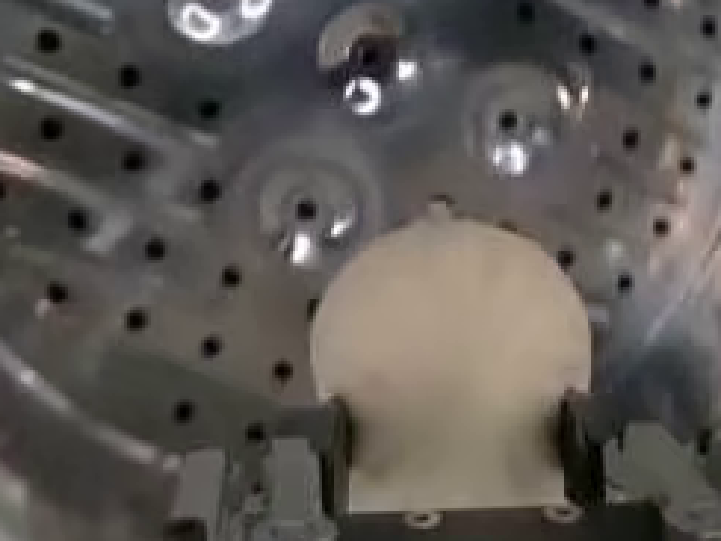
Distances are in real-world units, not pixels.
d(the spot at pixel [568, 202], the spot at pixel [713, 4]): 3.2 inches
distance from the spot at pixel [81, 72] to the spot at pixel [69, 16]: 0.6 inches
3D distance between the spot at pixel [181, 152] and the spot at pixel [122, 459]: 3.6 inches
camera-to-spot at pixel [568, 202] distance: 12.6 inches
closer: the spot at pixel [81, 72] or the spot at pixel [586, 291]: The spot at pixel [81, 72]
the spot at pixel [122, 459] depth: 11.5 inches
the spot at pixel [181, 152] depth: 11.5 inches
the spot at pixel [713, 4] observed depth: 12.2 inches
